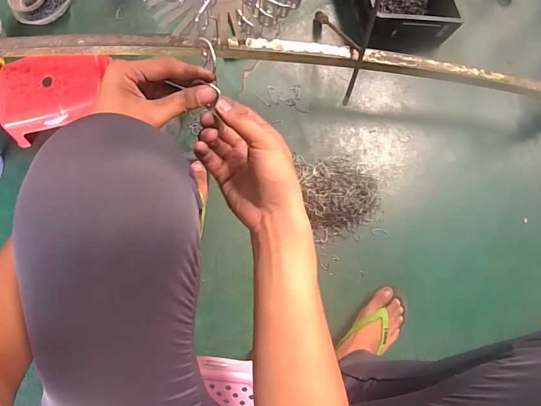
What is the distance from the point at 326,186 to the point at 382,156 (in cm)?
15.9

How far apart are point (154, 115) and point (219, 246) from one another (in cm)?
42.0

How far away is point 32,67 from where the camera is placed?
0.64 metres

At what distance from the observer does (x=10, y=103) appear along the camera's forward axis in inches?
24.30

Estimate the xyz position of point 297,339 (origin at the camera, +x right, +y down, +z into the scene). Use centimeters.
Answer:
(2.8, 13.0, 35.7)

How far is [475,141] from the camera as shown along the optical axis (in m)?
0.87

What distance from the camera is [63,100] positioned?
0.64m

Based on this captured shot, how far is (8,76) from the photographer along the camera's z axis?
62.8 centimetres

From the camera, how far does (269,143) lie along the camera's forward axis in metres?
0.37

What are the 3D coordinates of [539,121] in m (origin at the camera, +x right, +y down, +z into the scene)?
(0.769, -0.194, 0.900)

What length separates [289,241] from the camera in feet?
1.22

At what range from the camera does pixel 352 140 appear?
80.1cm

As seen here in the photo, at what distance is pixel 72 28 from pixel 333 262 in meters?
0.77

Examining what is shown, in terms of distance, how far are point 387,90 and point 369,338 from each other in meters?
0.53

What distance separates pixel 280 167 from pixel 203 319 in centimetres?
44.6

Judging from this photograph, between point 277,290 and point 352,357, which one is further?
point 352,357

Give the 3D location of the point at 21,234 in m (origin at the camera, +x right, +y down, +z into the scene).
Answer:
(-0.141, 0.022, 0.193)

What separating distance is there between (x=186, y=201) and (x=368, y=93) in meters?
0.70

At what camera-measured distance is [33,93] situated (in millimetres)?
631
